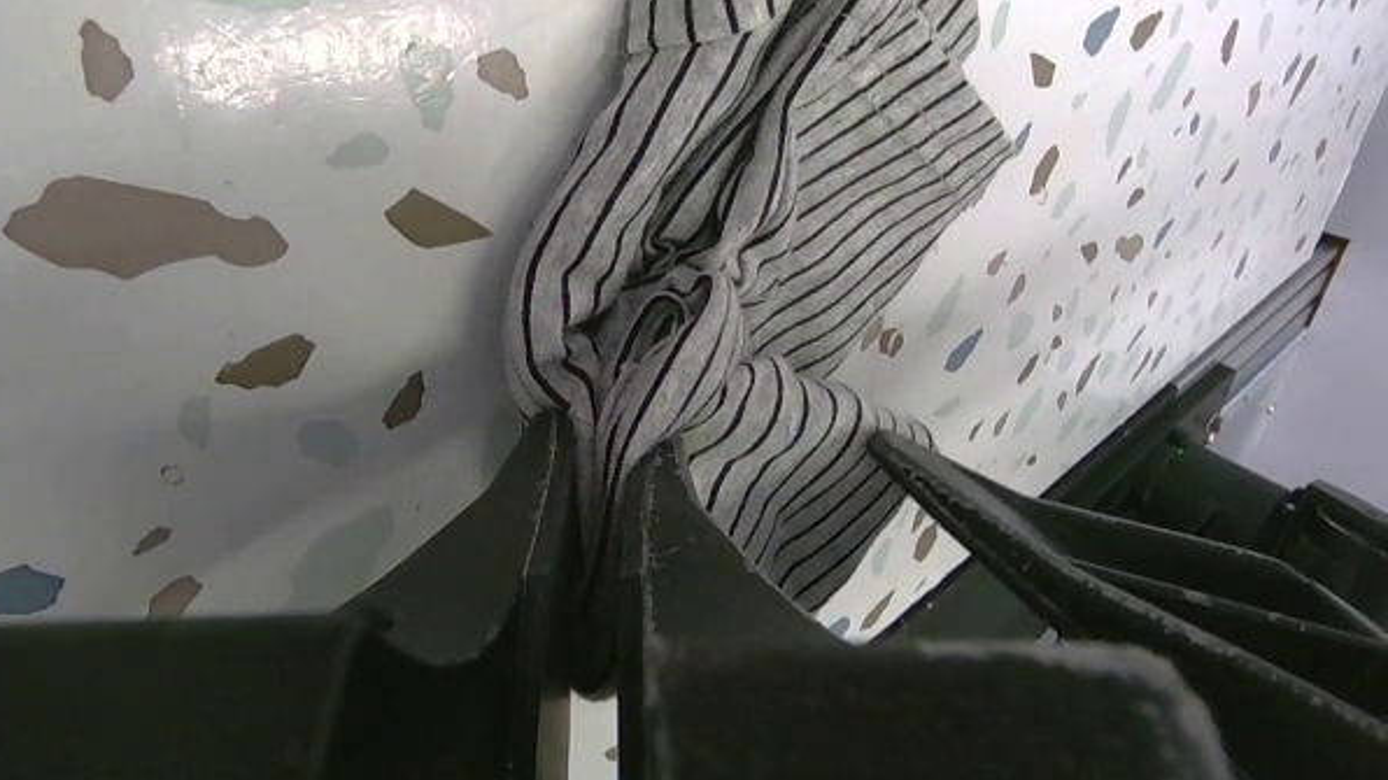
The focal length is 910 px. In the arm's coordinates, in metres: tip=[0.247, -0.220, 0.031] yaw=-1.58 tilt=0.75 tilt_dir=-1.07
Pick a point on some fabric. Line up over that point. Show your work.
Fabric: pixel (795, 136)
Spot straight below the gripper: (530, 372)
Error right in the image ≈ 0.039 m
Error up in the image ≈ 0.042 m
Image right, in the arm's axes = (cos(yaw), sin(yaw)) = (cos(-1.58), sin(-1.58)) = (-0.009, -1.000)
Image up, in the arm's axes = (-sin(yaw), cos(yaw)) = (1.000, -0.009)
Move = error right * image right + error up * image up = 0.039 * (-0.009, -1.000) + 0.042 * (1.000, -0.009) = (0.042, -0.039) m
Target = tip + move = (0.247, -0.220) + (0.042, -0.039) = (0.289, -0.259) m
Distance to move = sqrt(0.042^2 + (-0.039)^2) = 0.057 m
Lined up to begin with (within 0.02 m)? 0.057 >= 0.02, so no
